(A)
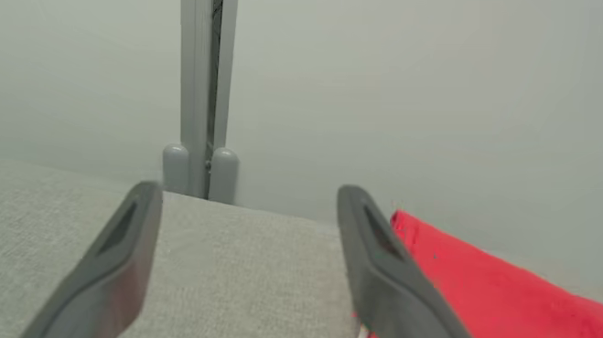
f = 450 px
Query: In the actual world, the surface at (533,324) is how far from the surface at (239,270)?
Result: 169 mm.
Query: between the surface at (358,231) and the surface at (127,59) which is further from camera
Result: The surface at (127,59).
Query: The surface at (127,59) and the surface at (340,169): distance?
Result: 318 mm.
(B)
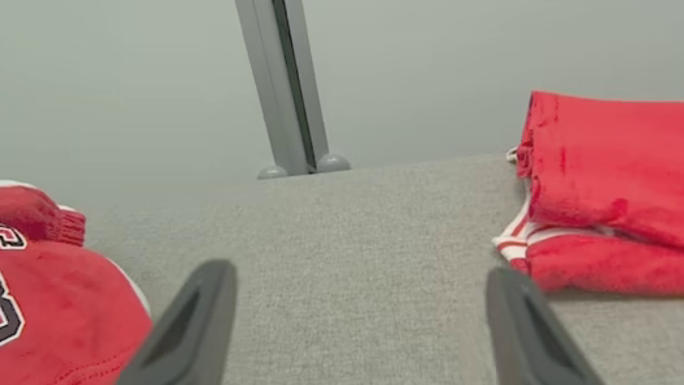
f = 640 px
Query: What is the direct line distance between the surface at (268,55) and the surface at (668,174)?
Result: 474 mm.
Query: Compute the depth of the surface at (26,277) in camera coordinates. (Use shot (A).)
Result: 241 mm.
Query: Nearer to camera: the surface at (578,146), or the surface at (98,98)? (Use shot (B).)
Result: The surface at (578,146).
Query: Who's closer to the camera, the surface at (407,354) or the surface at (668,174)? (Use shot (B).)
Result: The surface at (407,354).
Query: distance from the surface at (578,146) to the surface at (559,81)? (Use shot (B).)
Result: 379 mm.
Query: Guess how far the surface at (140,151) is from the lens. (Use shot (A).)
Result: 629 mm.
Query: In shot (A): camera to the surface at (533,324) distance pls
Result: 254 mm.
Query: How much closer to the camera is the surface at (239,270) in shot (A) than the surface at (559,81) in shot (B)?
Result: 394 mm.
